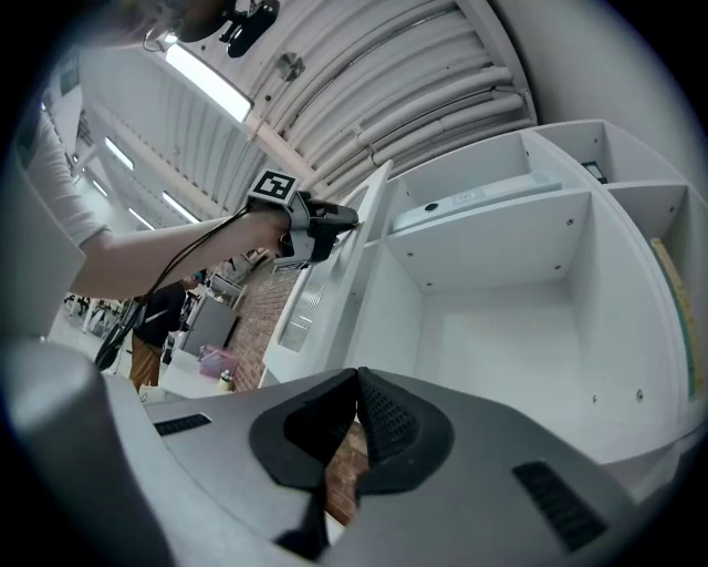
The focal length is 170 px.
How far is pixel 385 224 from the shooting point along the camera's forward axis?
372 millimetres

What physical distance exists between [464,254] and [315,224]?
0.298m

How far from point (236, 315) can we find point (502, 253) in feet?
9.436

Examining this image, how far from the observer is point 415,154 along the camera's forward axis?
2.996 ft

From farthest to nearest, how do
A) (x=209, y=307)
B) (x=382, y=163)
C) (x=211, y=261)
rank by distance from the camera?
1. (x=209, y=307)
2. (x=382, y=163)
3. (x=211, y=261)

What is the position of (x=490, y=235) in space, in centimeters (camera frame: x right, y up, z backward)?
(24.0, 8.4, -24.8)

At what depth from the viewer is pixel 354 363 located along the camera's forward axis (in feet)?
0.781

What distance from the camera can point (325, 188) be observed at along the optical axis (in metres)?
1.380

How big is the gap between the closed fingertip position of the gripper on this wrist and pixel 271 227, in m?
0.237

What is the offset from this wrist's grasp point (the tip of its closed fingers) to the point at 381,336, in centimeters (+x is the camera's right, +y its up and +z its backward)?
(5.1, -4.7, -19.1)

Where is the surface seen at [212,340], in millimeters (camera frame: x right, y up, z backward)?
(-2017, -822, -1835)

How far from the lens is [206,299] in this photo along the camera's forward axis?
184.8 cm

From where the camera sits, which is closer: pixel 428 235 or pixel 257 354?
pixel 428 235

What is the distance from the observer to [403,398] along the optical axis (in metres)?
0.070

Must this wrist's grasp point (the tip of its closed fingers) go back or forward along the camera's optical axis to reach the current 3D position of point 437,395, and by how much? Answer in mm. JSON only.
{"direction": "back", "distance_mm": 37}

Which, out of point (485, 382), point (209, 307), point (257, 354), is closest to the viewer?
point (485, 382)

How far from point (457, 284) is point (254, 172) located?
2539 millimetres

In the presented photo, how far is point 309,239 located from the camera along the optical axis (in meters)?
0.265

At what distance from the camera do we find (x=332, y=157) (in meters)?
1.099

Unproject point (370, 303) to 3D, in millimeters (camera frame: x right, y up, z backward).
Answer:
(22, -39, -287)

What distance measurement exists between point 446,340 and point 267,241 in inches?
17.78

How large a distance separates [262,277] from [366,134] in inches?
96.14

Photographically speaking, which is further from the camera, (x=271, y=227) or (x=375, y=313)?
(x=375, y=313)

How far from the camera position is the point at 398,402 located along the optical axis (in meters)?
0.067

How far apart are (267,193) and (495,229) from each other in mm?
382

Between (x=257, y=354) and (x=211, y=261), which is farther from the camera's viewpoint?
(x=257, y=354)

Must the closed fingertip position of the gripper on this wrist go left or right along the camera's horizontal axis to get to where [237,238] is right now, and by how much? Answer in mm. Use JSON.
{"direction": "left", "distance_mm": 175}
